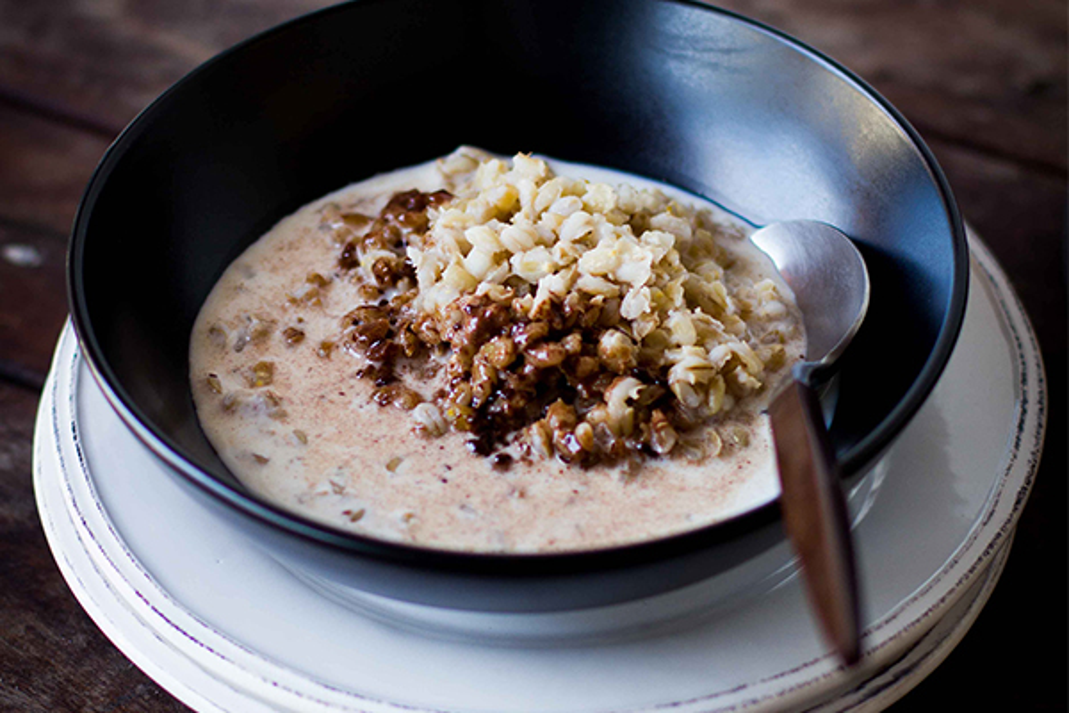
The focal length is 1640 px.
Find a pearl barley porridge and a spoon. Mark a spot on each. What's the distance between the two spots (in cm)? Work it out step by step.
Pearl barley porridge: pixel (501, 357), depth ≈ 41.9 cm
Spoon: pixel (802, 417), depth ≈ 38.2 cm
Difference across the image ≈ 7.2 cm
Depth difference = 41.9 - 38.2 = 3.7 cm
Total distance = √(difference across the image² + depth difference²) = √(7.2² + 3.7²) = 8.1 cm
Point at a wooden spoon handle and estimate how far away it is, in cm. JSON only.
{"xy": [815, 516], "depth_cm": 34.4}
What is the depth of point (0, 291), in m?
0.542
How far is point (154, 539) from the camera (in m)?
0.398
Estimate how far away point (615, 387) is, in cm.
41.7
